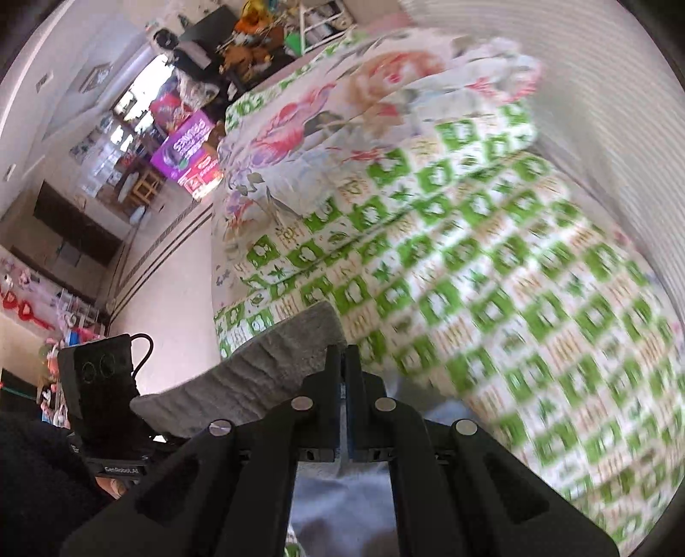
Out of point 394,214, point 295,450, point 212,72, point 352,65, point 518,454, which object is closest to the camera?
point 295,450

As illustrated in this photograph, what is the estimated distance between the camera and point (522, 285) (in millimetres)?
216

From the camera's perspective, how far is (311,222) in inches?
11.95

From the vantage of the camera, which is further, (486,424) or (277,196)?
(277,196)

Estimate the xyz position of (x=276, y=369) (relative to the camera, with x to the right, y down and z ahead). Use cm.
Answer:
(-3.4, 4.6, 13.2)

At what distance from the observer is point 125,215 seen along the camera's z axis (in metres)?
3.094

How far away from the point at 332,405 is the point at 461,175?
0.975ft

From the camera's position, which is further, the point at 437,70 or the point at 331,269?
the point at 331,269

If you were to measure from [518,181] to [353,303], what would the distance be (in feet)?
0.822

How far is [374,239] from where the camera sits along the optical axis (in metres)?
0.323

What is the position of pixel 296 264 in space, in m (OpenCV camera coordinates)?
(-0.058, -0.024, 0.342)

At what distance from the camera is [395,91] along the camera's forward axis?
19.4 cm

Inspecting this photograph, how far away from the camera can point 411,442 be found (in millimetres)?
61

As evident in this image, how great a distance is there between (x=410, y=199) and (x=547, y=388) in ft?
0.831

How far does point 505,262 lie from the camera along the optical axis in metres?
0.232

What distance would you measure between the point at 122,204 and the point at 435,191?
15.104 feet

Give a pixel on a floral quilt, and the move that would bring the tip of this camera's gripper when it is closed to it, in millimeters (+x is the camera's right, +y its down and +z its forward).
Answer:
[342,128], offset (1, -181, 90)

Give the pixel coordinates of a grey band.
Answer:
[257, 376]

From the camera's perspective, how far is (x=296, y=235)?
313mm
